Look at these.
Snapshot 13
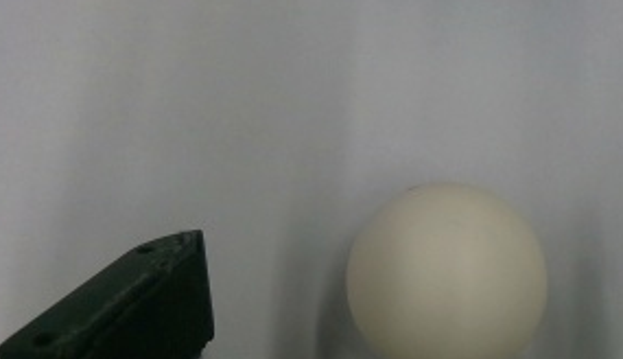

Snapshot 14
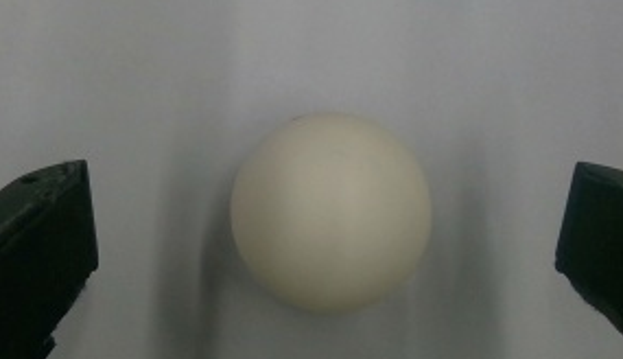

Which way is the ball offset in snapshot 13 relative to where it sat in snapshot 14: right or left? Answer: right
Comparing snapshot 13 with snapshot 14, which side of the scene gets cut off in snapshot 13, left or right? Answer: right
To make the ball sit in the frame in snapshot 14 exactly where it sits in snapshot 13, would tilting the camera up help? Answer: yes
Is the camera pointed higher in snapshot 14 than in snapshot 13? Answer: no
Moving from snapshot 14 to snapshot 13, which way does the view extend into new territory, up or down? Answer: up
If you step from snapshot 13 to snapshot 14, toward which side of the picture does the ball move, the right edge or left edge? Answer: left edge
